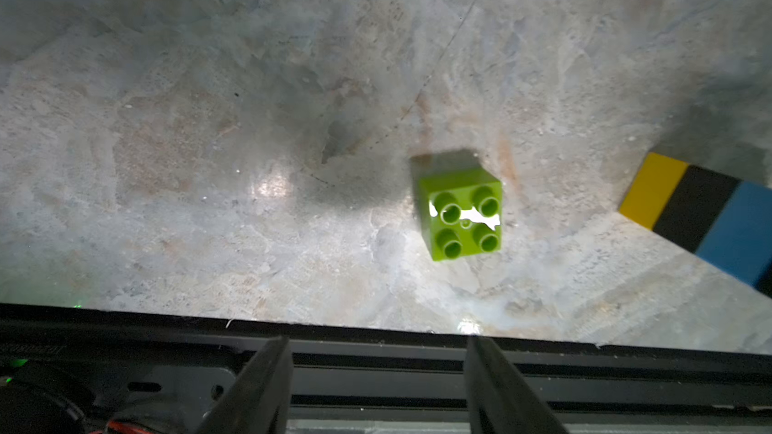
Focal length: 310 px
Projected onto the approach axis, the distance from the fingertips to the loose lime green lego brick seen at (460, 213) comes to 43 mm.
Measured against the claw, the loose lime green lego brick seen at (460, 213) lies right.
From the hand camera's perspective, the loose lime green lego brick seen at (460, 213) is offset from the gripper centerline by 20 mm up.
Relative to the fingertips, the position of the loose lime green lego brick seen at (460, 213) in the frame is higher.
